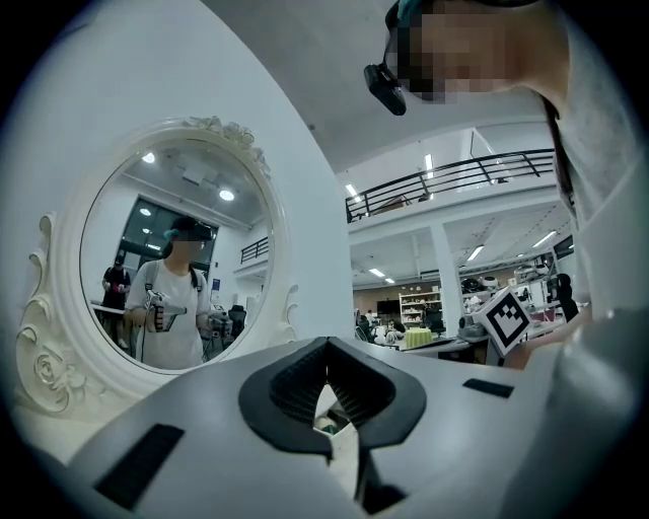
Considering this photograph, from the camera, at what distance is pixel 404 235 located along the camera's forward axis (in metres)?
2.78

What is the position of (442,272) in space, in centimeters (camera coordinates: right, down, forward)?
(194.5, 18.4, 213.6)

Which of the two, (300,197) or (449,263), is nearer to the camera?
(300,197)

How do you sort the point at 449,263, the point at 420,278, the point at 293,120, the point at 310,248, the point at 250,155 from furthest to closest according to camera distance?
the point at 420,278 > the point at 449,263 > the point at 293,120 > the point at 310,248 > the point at 250,155

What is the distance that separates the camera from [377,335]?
162.14 inches

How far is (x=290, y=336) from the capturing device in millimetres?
419

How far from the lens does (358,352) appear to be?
0.08 m

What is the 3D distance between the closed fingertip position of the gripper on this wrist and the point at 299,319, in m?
0.39

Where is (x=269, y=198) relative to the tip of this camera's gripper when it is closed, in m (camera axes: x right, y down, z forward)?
(-0.183, -0.256, 0.346)

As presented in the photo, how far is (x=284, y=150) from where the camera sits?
56.4cm

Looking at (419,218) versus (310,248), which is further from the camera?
(419,218)

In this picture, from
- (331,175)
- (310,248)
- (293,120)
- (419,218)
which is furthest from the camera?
(419,218)

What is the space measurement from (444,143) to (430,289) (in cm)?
523.3

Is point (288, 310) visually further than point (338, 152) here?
No

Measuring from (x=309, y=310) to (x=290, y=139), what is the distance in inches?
31.29

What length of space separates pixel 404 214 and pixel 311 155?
237.6 cm

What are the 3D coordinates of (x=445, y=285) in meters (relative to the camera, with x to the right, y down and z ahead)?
(1.966, 0.395, 2.074)

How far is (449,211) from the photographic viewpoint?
2171 mm

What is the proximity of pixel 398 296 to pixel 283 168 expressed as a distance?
669.4 cm

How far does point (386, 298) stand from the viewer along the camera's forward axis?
616.8 cm

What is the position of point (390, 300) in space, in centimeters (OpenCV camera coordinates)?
(284.9, 168.8, 608.5)

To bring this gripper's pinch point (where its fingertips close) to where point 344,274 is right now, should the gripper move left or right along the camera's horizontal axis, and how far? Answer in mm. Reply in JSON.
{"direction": "right", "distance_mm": 113}

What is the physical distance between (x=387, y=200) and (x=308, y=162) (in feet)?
9.87

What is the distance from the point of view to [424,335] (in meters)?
3.13

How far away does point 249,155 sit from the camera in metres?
0.39

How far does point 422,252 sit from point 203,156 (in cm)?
456.1

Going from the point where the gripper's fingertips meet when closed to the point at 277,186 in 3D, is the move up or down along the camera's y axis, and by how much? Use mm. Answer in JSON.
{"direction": "up", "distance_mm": 310}
